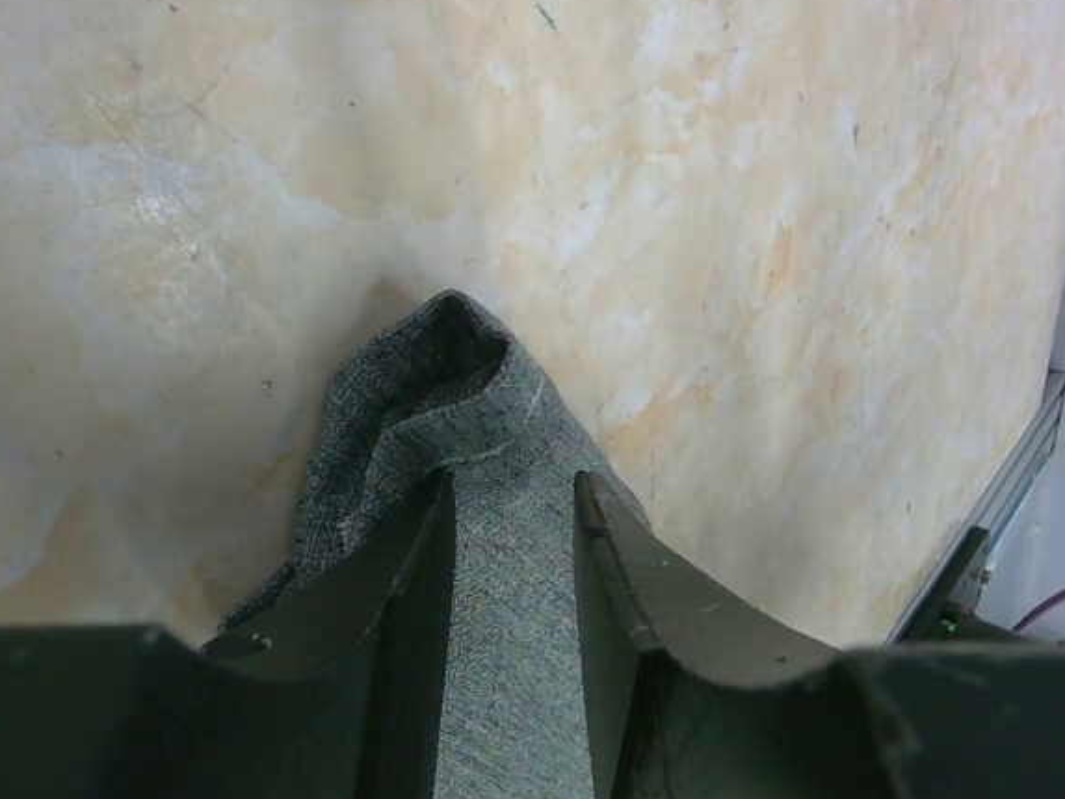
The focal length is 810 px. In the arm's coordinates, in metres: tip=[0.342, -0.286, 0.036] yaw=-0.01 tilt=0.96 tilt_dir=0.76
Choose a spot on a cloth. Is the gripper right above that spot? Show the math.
Cloth: pixel (443, 402)
Going straight down, the gripper lands at: (479, 479)
Gap right in the image ≈ -0.007 m
Gap up in the image ≈ 0.017 m
Image right, in the arm's axes = (cos(yaw), sin(yaw)) = (cos(-0.01), sin(-0.01)) = (1.000, -0.010)
Image up, in the arm's axes = (-sin(yaw), cos(yaw)) = (0.010, 1.000)
Move = gap right · image right + gap up · image up = -0.007 · (1.000, -0.010) + 0.017 · (0.010, 1.000) = (-0.007, 0.017) m
Goal = tip + move = (0.342, -0.286) + (-0.007, 0.017) = (0.335, -0.269) m
Distance to move = √((-0.007)² + 0.017²) = 0.018 m
Lined up (within 0.02 m)? 0.018 < 0.02, so yes
